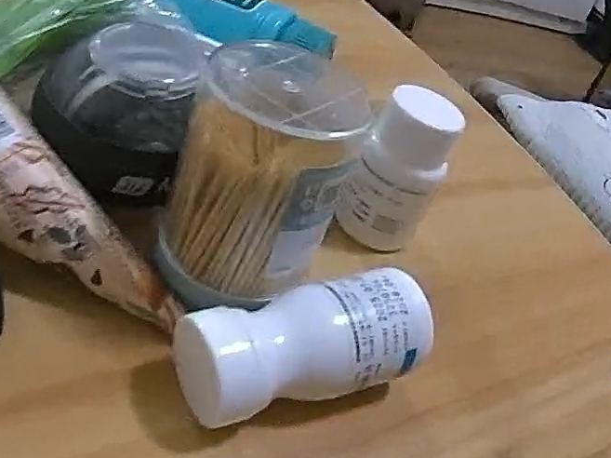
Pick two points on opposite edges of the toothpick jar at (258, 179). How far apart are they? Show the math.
Physical span ≈ 4.4 cm
Edge pixels: (182, 152), (335, 207)
Span in pixels = √((335 - 182)² + (207 - 152)²) = 163 px
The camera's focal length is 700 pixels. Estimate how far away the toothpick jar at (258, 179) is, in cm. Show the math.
Distance from the camera = focal length × physical span / span in pixels = 700 × 4.4 / 163 = 18.9 cm
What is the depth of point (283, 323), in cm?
18.8
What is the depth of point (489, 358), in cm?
24.3
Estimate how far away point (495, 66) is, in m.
1.769
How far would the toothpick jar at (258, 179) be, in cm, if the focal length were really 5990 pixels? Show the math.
Distance from the camera = focal length × physical span / span in pixels = 5990 × 4.4 / 163 = 161.7 cm
